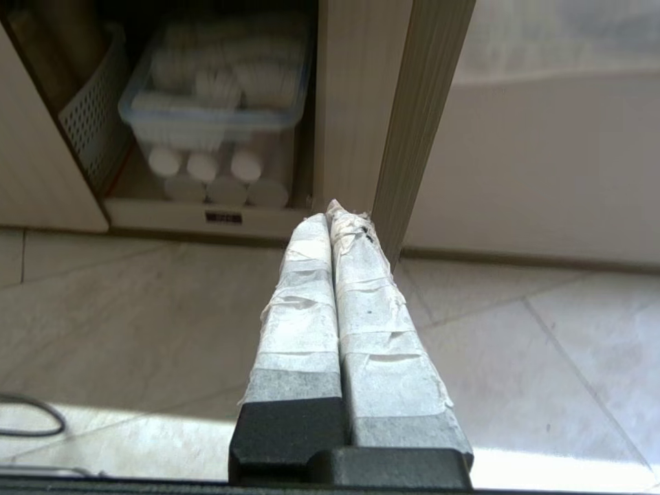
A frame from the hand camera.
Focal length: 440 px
Let me know whether the white perforated basket at pixel [95, 113] is farther from the camera than 1000 millimetres. -> nope
Let me know whether the surface at [80, 270] is farther from the camera than 1000 millimetres. -> nope
Let me know whether the surface at [579, 415] is farther from the camera than 380 millimetres. -> yep
Let me know whether the surface at [29, 106] is farther from the camera than 2000 millimetres. -> nope
Let me know whether the surface at [198, 444] is farther from the camera than 900 millimetres. -> nope
Let me know whether the surface at [66, 387] is farther from the camera than 380 millimetres. -> yep
